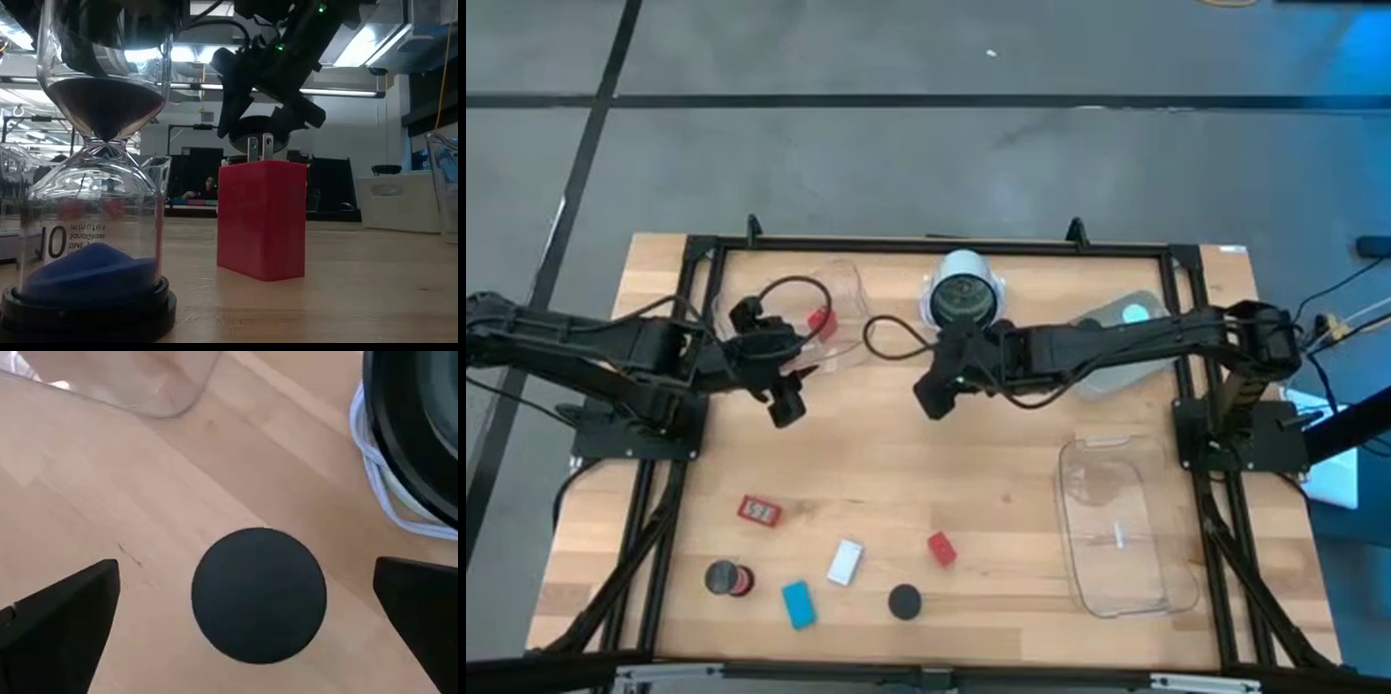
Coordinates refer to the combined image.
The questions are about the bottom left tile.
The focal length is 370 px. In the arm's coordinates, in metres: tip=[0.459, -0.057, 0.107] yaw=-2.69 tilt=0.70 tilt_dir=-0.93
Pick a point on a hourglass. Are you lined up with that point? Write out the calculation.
Hourglass: pixel (258, 595)
Where the gripper would land, going straight down: (256, 585)
Offset right in the image ≈ 0.000 m
Offset up in the image ≈ -0.004 m
Image right, in the arm's axes = (cos(yaw), sin(yaw)) = (cos(-2.69), sin(-2.69)) = (-0.900, -0.436)
Image up, in the arm's axes = (-sin(yaw), cos(yaw)) = (0.436, -0.900)
Move = offset right × image right + offset up × image up = 0.000 × (-0.900, -0.436) + (-0.004) × (0.436, -0.900) = (-0.002, 0.004) m
Target = tip + move = (0.459, -0.057) + (-0.002, 0.004) = (0.457, -0.053) m
Length of the move = √((-0.002)² + 0.004²) = 0.004 m
Lined up (within 0.02 m)? 0.004 < 0.02, so yes
